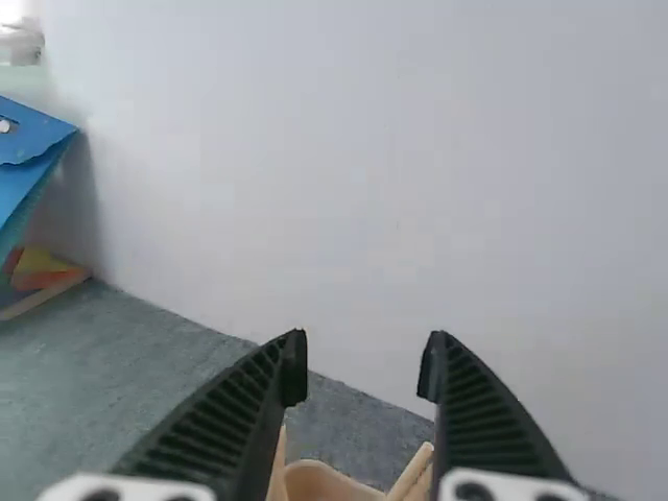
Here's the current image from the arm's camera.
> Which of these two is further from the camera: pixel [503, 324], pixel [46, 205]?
pixel [46, 205]
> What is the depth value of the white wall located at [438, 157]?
326 mm
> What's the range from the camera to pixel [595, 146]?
282 mm
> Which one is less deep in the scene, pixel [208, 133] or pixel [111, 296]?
pixel [208, 133]
